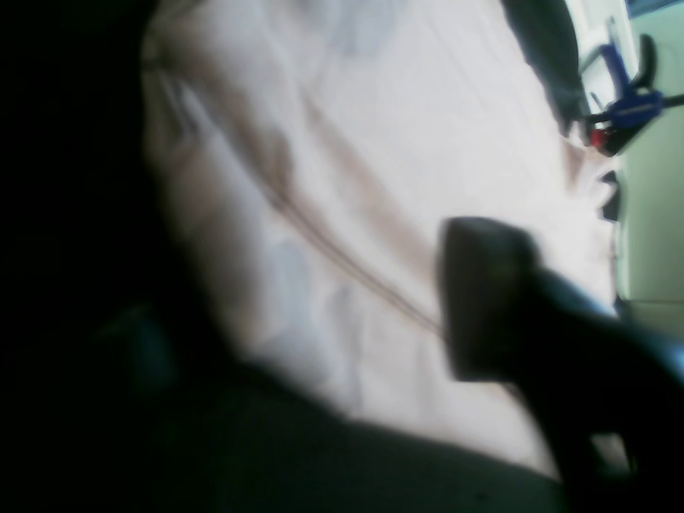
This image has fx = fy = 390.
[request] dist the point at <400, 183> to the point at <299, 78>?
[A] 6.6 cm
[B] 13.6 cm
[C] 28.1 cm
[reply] [A]
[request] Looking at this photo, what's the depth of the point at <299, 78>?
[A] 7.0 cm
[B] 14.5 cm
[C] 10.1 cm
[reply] [B]
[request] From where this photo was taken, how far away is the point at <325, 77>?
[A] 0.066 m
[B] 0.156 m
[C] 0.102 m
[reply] [B]
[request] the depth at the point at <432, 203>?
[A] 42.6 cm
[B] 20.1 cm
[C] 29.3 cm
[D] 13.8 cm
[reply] [B]
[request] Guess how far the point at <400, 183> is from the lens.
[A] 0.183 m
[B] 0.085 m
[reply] [A]
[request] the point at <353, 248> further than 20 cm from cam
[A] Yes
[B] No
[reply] [B]
